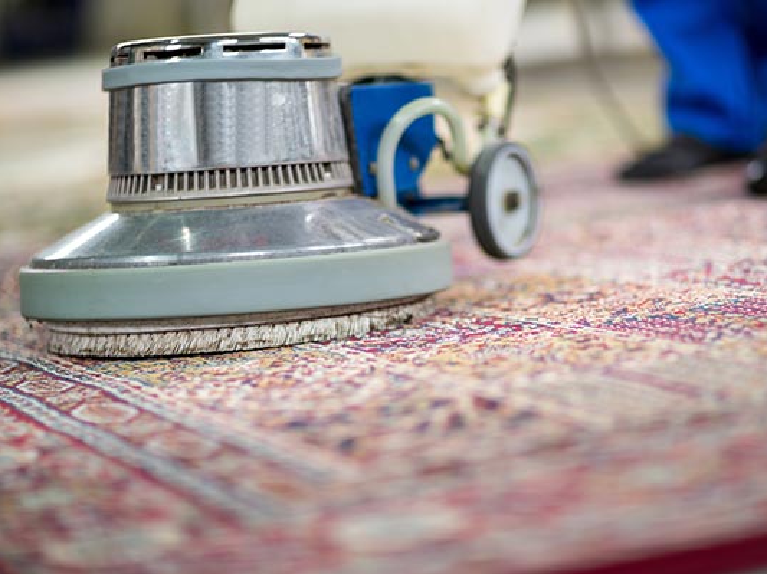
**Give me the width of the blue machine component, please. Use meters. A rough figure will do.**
about 0.1 m

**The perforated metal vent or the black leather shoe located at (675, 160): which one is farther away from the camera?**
the black leather shoe

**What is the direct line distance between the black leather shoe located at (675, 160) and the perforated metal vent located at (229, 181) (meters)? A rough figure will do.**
about 1.4 m

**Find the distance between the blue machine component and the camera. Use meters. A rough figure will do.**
about 2.1 m

